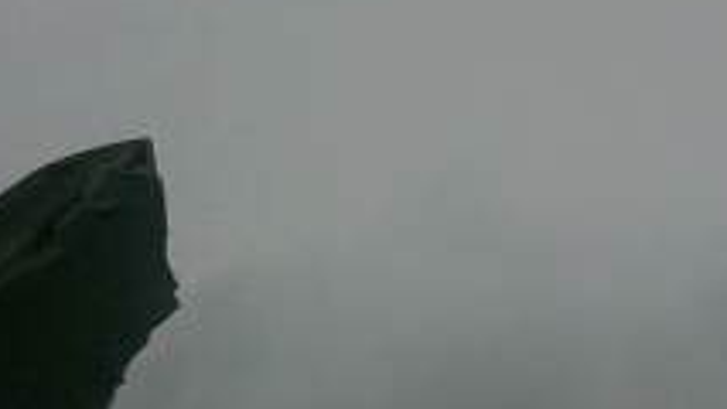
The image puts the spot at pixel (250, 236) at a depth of 16 cm.
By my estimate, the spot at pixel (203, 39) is 20 cm from the camera.
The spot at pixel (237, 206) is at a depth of 16 cm.
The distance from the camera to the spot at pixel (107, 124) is 18 cm.
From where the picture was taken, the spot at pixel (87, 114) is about 18 cm away.
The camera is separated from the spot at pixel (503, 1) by 21 cm.
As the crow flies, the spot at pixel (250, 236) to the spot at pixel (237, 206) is 1 cm.
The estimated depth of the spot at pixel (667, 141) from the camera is 18 cm.
